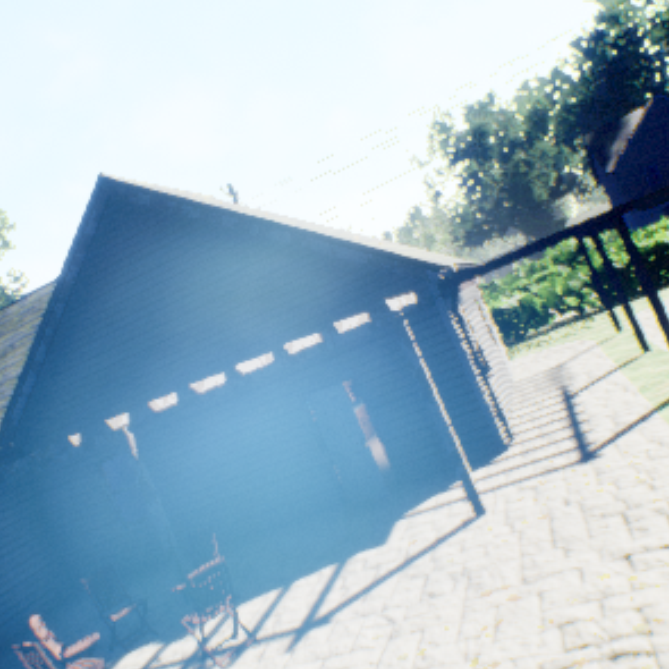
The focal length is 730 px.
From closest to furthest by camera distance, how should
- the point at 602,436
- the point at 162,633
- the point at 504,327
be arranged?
the point at 162,633 < the point at 602,436 < the point at 504,327

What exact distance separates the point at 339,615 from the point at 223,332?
7043 mm

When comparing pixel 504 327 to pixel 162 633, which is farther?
pixel 504 327

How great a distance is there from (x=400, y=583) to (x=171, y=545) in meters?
4.31

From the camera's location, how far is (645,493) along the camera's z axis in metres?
8.72

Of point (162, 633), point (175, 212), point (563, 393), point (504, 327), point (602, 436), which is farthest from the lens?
point (504, 327)

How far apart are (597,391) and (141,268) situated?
9.52 meters

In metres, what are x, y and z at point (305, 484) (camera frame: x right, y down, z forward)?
(-0.65, 2.93, 14.20)

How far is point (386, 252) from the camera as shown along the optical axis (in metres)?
12.9

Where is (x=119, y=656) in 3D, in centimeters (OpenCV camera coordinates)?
(-313, 463, 1015)

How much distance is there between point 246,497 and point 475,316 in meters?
7.39

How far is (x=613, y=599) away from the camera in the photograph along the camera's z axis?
21.4 ft

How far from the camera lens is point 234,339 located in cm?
1427

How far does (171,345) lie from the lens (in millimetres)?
14609

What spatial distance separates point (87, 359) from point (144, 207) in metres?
3.50

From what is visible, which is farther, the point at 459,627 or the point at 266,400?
the point at 266,400

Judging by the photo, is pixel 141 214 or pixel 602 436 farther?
pixel 141 214

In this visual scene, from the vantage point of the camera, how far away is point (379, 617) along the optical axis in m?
8.03

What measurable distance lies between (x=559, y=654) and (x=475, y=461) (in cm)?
743

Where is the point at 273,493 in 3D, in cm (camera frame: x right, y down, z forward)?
(-128, 316, 1438)

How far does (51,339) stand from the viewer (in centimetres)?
1481

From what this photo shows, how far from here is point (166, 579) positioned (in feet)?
44.9

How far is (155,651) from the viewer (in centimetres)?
975
